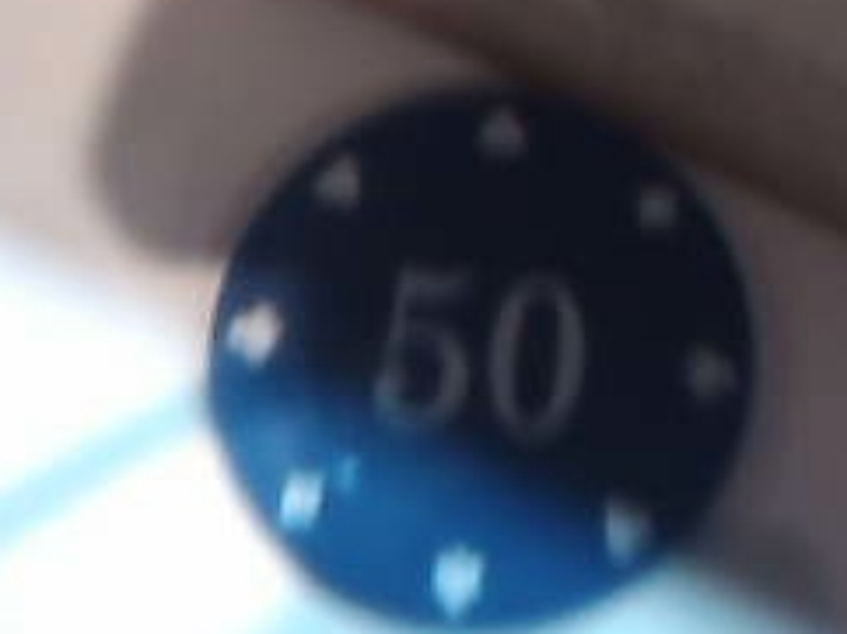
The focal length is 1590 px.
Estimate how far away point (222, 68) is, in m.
0.120
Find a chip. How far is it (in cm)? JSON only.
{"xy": [484, 331], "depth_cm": 11.5}
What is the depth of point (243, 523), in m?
0.116
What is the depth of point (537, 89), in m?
0.116
